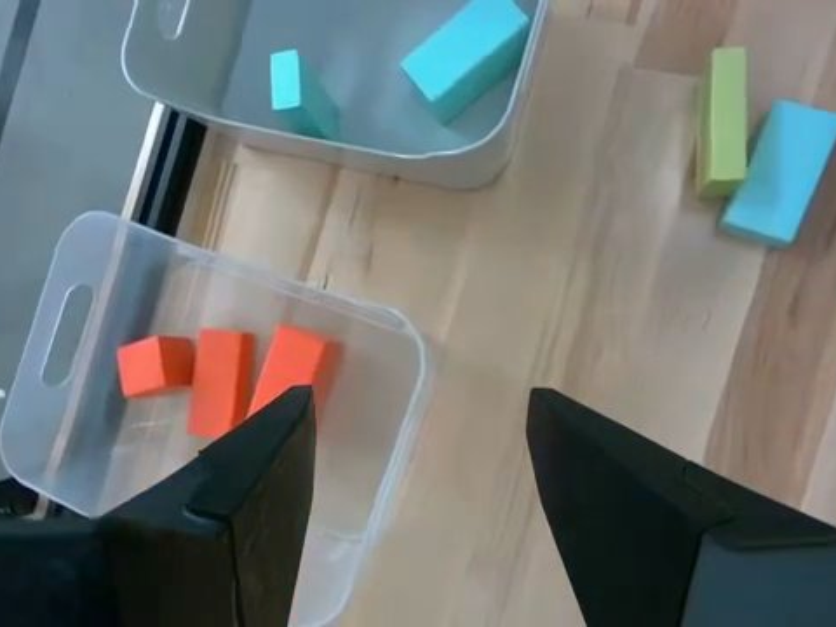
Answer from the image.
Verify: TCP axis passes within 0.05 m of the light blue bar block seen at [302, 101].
no
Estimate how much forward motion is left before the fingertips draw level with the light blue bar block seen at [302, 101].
0.198 m
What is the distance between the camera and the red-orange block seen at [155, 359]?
0.315 m
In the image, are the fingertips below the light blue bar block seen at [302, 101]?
yes
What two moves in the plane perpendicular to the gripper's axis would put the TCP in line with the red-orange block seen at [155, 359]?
left: 0.139 m; down: 0.074 m
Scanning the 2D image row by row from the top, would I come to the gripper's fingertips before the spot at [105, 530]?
yes
